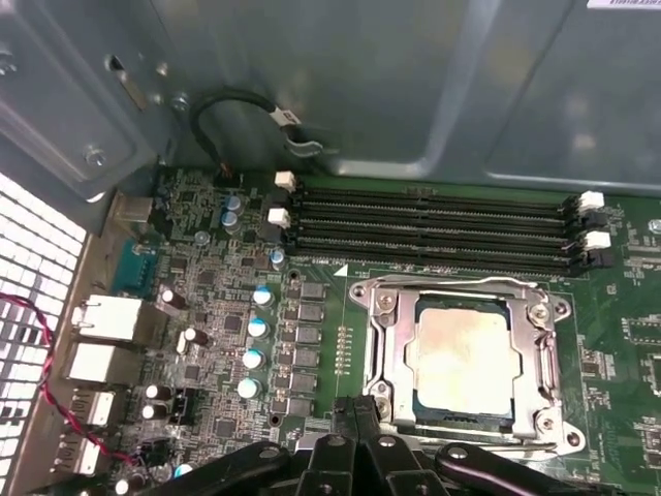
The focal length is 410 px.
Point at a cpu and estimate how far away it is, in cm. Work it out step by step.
Position in the image: (462, 357)
Edges: (405, 358), (520, 363)
Span in the image = √((520 − 405)² + (363 − 358)²) = 115 px
Physical span ≈ 4.9 cm
Depth = focal length × physical span / span in the image = 410 × 4.9 / 115 = 17.5 cm
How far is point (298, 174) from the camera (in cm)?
22.2
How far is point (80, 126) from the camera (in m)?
0.137
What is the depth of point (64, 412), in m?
0.140
